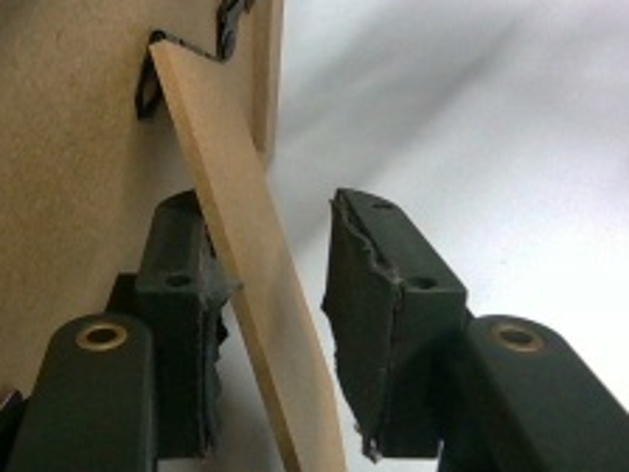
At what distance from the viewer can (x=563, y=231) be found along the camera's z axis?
17.9cm

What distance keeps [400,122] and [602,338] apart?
0.082m

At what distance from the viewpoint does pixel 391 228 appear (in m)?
0.092

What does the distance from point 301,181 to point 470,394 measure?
11.7cm

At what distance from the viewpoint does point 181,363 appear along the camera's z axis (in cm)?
7.6

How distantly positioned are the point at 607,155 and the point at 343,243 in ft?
0.431

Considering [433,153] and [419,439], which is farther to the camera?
[433,153]

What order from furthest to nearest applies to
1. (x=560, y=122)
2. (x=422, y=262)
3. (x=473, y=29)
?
(x=473, y=29), (x=560, y=122), (x=422, y=262)

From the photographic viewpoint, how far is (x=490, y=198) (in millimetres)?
183

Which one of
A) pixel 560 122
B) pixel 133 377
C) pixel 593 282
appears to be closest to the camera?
pixel 133 377

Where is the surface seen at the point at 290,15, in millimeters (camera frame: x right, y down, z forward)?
(-9, -79, 219)

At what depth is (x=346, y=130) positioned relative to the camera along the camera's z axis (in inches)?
7.55

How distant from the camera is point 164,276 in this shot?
0.078m

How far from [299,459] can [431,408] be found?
2.3 cm

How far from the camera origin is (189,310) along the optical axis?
0.245 feet

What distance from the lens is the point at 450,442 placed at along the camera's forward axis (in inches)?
3.01

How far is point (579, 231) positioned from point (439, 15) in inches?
3.71

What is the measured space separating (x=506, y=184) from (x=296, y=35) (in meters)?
0.087

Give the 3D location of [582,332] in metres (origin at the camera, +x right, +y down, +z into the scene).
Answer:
(0.065, 0.024, 0.163)

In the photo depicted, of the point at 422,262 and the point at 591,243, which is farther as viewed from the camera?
the point at 591,243

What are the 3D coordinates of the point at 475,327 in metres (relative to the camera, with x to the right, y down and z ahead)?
(0.019, 0.011, 0.077)

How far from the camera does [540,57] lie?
0.217 metres

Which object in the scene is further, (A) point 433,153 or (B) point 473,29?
(B) point 473,29
